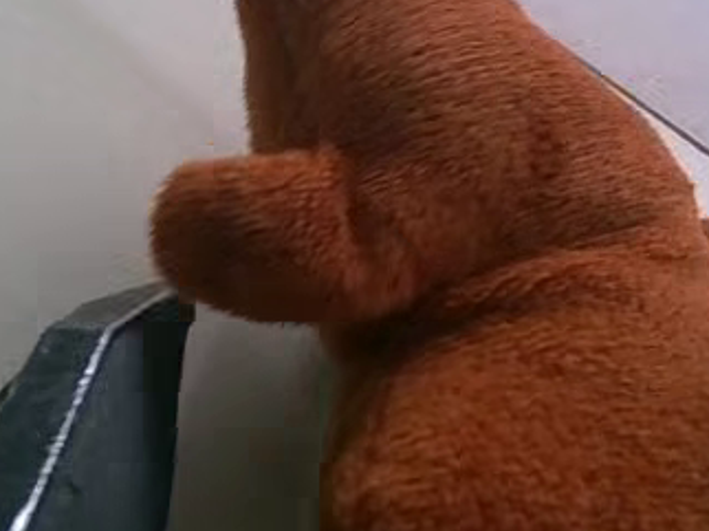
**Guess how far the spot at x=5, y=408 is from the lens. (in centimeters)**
7.0 cm

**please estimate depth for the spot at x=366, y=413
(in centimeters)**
8.2 cm

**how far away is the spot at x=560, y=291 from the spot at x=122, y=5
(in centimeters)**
11.0 cm

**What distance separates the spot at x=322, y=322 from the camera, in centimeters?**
8.7 cm

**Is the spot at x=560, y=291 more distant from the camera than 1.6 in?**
yes

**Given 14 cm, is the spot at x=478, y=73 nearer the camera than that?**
yes

